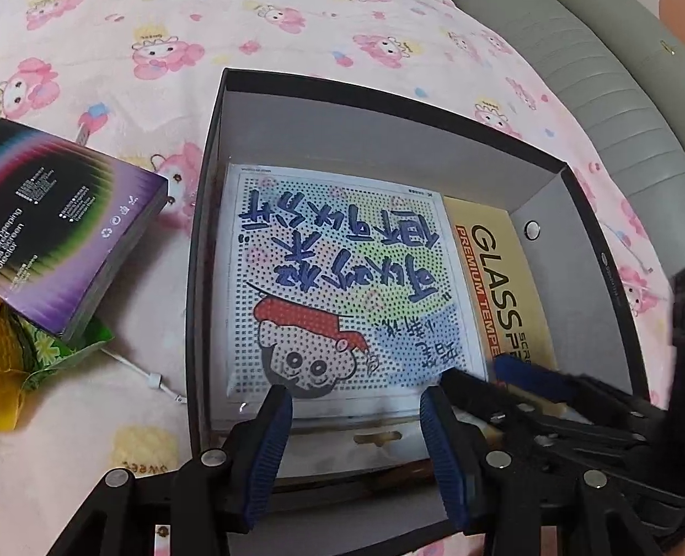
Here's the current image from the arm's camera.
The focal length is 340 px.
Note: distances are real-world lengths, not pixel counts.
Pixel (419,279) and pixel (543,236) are 0.166 m apart.
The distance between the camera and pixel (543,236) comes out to 0.289 m.
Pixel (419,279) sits 0.222 m from the camera.
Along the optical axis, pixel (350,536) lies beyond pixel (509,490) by 0.041 m.
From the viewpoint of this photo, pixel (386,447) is 0.164 m away.
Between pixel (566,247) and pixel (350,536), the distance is 0.291 m.
